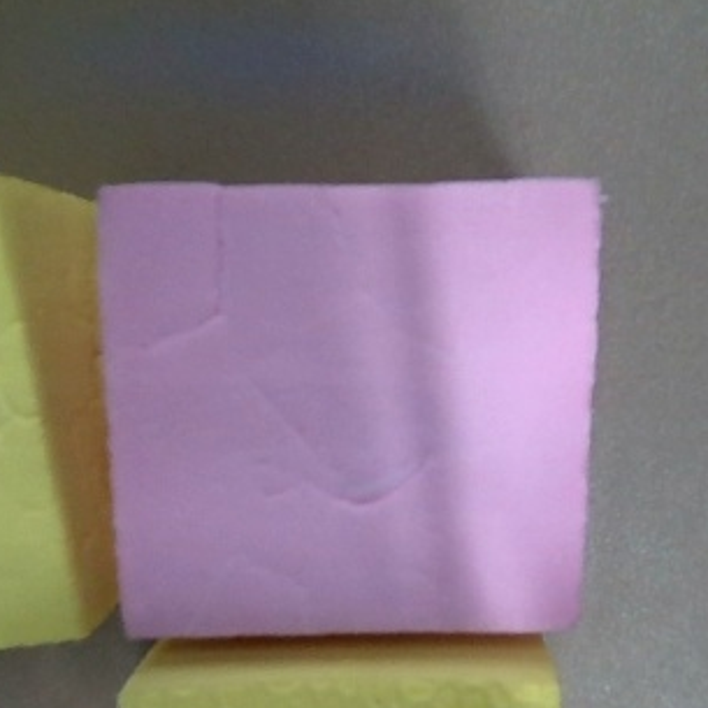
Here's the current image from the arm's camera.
Edge to edge, the pink block near (349,370) spans 0.062m.
